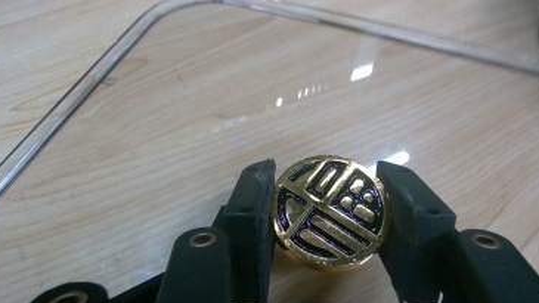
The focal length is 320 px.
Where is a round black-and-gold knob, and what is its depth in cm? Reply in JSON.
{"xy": [328, 207], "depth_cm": 8.4}
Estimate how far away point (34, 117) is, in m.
0.142
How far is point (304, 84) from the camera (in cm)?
15.5
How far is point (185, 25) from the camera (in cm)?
17.4
